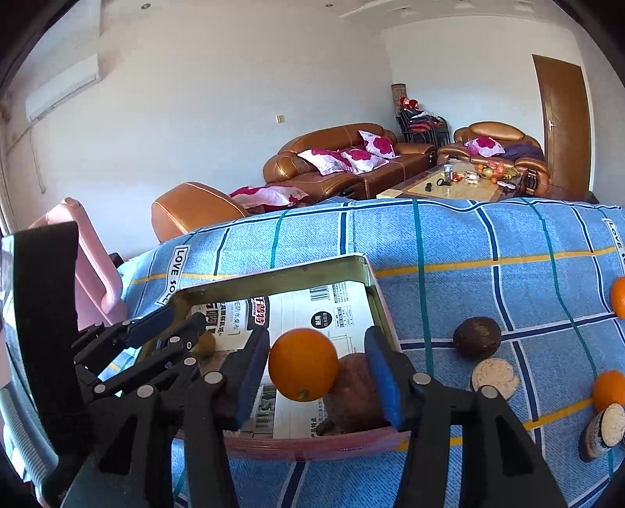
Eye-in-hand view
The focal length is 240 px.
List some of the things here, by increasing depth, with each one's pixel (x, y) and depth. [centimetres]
1. cut root vegetable piece: [498, 373], 10.1 cm
2. brown round vegetable: [352, 403], 10.2 cm
3. brown round vegetable: [476, 338], 13.3 cm
4. rectangular metal tray: [356, 267], 21.3 cm
5. brown leather sofa: [187, 207], 94.9 cm
6. pink floral pillow: [272, 197], 130.3 cm
7. wooden coffee table: [413, 187], 136.6 cm
8. pink floral pillow: [327, 162], 197.2 cm
9. pink floral pillow: [485, 146], 211.3 cm
10. brown leather sofa: [285, 168], 212.0 cm
11. pink floral pillow: [361, 161], 212.7 cm
12. pink floral pillow: [378, 145], 247.7 cm

